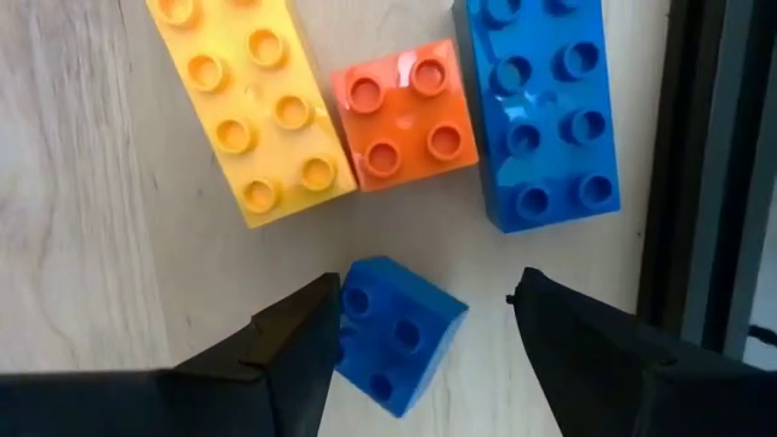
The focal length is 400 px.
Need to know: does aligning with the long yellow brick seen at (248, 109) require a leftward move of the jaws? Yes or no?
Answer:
yes
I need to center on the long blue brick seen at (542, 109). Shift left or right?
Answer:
right
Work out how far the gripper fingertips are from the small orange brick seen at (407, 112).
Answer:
roughly 4.7 cm
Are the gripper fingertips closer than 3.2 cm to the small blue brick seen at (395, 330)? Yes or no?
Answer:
yes
